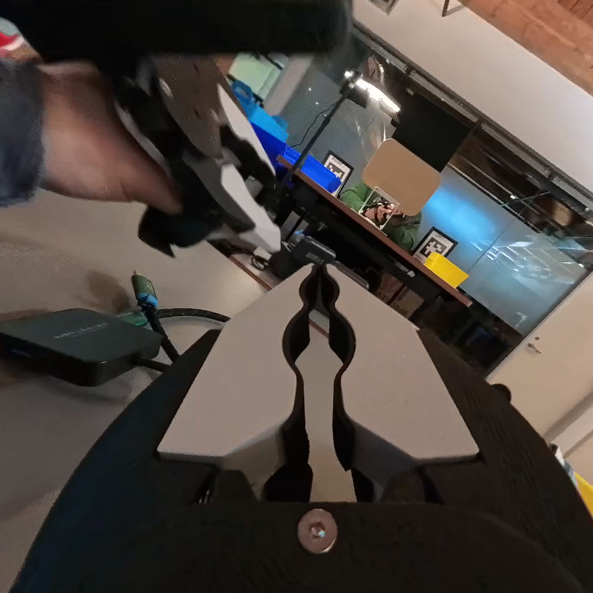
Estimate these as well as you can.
Operator: Which object, the spot at (578,191) or the spot at (456,382), has more distance to the camera?
Robot: The spot at (578,191).
Operator: Which object, the spot at (439,347) or the spot at (586,133), has more distance to the camera?
Robot: The spot at (586,133).
Operator: Which object, the spot at (499,309) or the spot at (339,394), has more distance to the camera?
Robot: The spot at (499,309).
Operator: Estimate depth: the spot at (583,159).
Robot: 3.13 m.
